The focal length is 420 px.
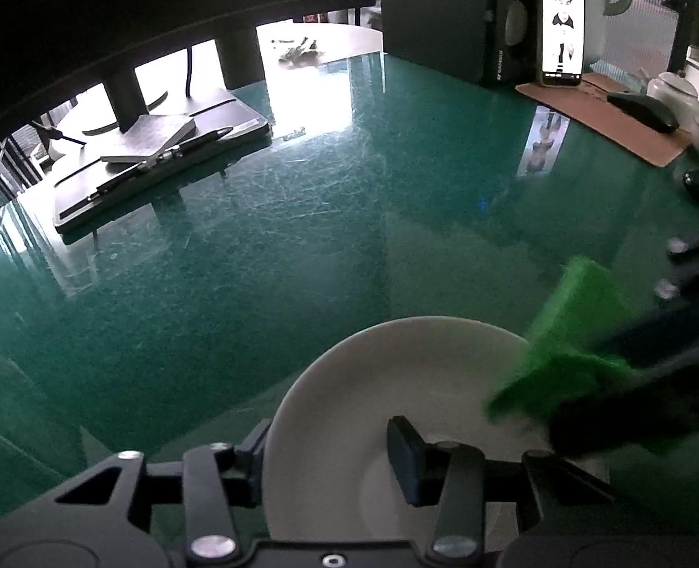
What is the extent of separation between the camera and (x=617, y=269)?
0.232m

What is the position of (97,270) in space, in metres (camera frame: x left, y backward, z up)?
(0.184, -0.262, 0.014)

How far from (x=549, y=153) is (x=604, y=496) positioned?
13.27 inches

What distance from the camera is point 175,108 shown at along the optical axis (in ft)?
1.386

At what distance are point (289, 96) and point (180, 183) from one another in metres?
0.189

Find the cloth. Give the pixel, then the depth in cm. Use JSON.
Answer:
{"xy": [568, 334], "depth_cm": 10.0}

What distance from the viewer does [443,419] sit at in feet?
0.428

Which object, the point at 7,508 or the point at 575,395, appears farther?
the point at 7,508

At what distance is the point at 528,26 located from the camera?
1.347 feet

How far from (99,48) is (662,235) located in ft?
1.569

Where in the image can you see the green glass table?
(229, 234)

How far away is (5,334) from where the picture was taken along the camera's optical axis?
229mm

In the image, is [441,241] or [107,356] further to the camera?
[441,241]

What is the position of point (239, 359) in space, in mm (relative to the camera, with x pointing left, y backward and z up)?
(57, -204, -38)

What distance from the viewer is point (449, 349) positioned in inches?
5.29

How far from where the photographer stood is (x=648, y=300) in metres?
0.213

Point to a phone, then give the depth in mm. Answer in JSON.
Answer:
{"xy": [562, 29], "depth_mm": 394}

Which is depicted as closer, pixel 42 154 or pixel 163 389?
pixel 163 389

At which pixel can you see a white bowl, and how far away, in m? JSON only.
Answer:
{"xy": [418, 368], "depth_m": 0.133}

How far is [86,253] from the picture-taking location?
0.278 meters

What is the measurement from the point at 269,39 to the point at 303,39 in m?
0.114
